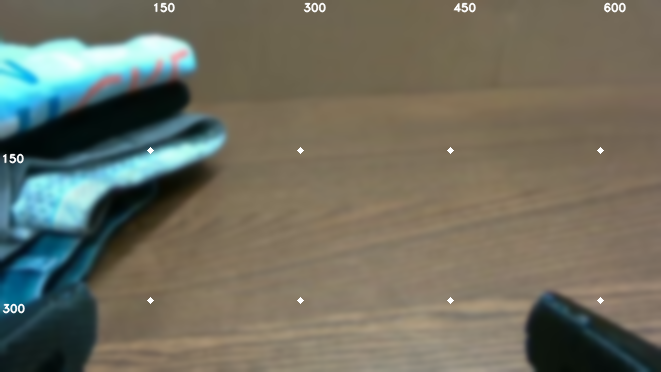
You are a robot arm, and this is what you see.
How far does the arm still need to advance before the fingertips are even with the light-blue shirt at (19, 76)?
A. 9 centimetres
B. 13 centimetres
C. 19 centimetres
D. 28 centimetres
C
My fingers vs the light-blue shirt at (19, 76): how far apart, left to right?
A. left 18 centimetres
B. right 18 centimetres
A
